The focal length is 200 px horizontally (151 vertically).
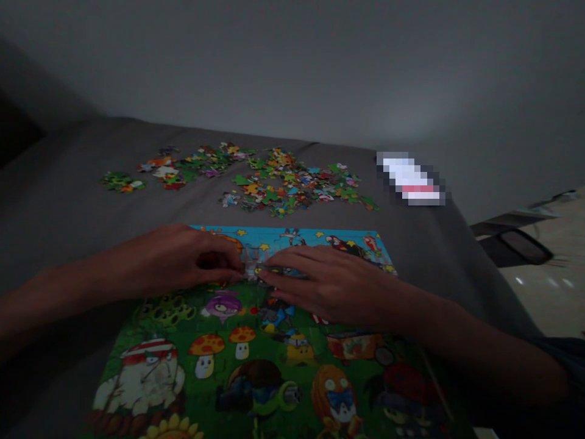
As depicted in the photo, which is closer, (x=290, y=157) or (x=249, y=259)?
(x=249, y=259)

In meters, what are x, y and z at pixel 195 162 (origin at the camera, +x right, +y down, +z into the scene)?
(-0.161, -0.126, 0.308)

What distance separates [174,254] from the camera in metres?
0.141

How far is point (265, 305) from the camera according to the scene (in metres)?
0.202

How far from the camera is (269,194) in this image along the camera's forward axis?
0.303m

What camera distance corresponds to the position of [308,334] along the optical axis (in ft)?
0.637

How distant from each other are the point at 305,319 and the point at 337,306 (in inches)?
2.60

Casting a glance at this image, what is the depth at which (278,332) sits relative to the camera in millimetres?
189

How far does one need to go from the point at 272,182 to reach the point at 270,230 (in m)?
0.115

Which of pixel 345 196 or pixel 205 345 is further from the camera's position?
pixel 345 196

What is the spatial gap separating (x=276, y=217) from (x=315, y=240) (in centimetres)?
7.0

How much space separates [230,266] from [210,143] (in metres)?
0.305

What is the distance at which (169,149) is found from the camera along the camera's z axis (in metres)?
0.312

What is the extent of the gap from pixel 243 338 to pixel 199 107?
0.495 m

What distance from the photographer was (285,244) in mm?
257

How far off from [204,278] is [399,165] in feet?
1.382

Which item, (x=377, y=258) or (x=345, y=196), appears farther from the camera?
(x=345, y=196)

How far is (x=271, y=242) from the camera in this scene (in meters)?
0.253

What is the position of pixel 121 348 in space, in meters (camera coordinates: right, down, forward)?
(-0.144, 0.144, 0.146)

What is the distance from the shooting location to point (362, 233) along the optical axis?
0.983 feet

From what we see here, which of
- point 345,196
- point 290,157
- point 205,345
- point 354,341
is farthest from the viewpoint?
point 290,157

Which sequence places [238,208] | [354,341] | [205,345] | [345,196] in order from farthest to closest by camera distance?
[345,196], [238,208], [354,341], [205,345]

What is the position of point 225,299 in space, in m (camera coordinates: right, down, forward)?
(-0.070, 0.111, 0.194)
